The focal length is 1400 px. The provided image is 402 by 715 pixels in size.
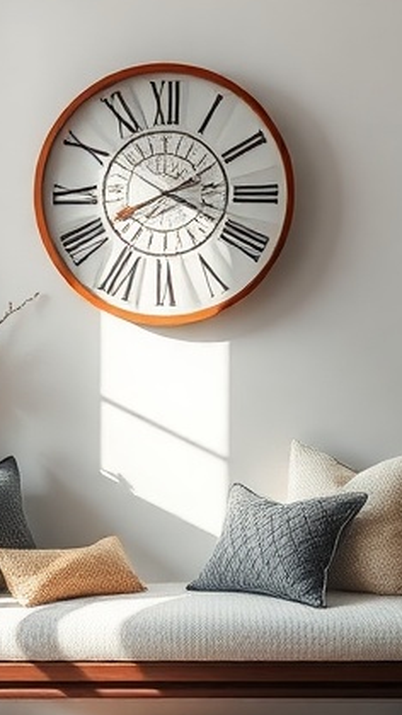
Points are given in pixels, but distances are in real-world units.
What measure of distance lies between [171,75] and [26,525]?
1.40m

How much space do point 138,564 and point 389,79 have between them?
5.37 feet

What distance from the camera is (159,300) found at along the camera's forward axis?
4.23 meters

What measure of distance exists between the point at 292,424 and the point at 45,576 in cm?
97

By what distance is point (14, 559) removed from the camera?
376cm

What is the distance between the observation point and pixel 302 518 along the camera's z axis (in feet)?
12.3

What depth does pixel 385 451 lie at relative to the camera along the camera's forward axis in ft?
14.0

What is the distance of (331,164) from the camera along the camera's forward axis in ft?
14.1

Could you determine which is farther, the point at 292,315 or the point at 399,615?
the point at 292,315

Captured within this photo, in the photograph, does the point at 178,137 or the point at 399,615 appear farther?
the point at 178,137

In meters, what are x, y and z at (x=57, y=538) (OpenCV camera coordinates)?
(-0.44, 0.55, 4.24)

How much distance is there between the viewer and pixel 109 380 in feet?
14.0

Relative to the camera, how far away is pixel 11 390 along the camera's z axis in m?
4.25

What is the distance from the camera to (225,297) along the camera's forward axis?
421 cm

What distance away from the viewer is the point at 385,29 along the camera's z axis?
14.1 feet

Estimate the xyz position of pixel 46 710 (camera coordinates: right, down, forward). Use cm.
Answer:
(-47, 107, 418)

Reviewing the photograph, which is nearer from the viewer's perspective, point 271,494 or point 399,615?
point 399,615

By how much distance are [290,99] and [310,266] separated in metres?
0.50

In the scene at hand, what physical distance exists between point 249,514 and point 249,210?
0.94 m

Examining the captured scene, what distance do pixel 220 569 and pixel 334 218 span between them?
1145 mm

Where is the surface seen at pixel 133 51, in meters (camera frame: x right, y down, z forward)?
(-0.20, -0.91, 4.29)
